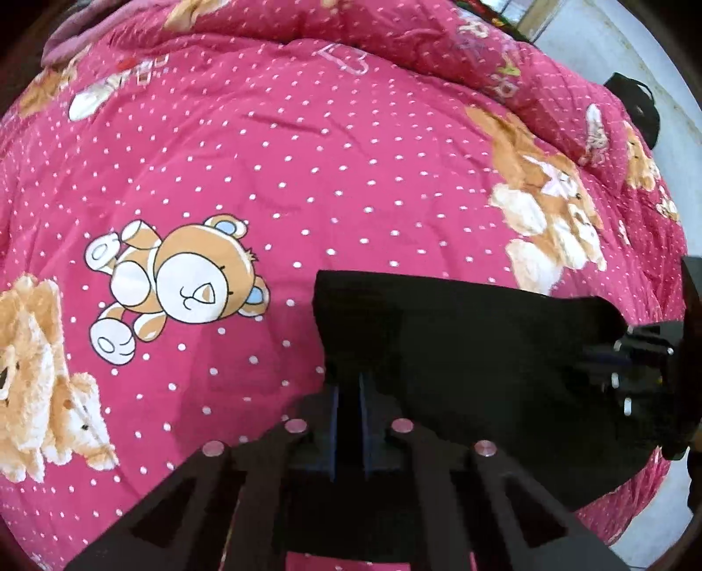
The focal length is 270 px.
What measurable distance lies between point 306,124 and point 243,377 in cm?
16.3

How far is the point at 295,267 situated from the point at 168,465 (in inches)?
4.67

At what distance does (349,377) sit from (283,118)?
0.558 ft

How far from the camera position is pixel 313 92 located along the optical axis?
0.548 ft

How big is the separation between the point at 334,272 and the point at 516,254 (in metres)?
0.144

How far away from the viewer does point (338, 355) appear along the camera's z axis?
0.398 ft

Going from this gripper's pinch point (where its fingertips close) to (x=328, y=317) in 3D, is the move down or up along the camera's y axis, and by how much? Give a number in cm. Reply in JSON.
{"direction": "up", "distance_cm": 2.7}

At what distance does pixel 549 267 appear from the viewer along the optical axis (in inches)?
7.24

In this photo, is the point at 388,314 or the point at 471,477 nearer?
the point at 471,477

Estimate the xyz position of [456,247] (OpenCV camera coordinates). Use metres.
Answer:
(0.068, -0.033, 0.156)

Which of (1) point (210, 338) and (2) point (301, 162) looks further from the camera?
(2) point (301, 162)

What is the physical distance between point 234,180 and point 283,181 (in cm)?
3.0

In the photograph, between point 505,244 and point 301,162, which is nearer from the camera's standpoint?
point 301,162

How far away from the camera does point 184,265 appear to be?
4.70 inches

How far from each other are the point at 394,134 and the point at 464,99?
0.156 m

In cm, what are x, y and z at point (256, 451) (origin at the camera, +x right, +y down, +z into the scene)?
(-2.5, 4.3, 6.5)

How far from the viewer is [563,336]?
150mm

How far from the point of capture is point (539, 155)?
0.788 feet

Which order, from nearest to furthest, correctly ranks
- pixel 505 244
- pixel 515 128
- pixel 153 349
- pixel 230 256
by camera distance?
pixel 153 349
pixel 230 256
pixel 505 244
pixel 515 128

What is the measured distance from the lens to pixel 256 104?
0.154m

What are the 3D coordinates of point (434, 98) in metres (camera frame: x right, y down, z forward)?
(0.089, -0.206, 0.207)

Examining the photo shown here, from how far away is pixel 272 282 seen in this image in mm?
128

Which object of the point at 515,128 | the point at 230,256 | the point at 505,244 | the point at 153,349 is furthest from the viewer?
the point at 515,128

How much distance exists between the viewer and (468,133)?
0.653 feet

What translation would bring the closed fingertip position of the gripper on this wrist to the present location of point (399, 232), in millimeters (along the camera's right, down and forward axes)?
(31, -74, 19)

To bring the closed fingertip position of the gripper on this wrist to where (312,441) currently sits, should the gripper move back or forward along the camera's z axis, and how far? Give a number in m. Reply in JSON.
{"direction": "back", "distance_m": 0.057}

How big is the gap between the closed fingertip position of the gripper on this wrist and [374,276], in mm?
49
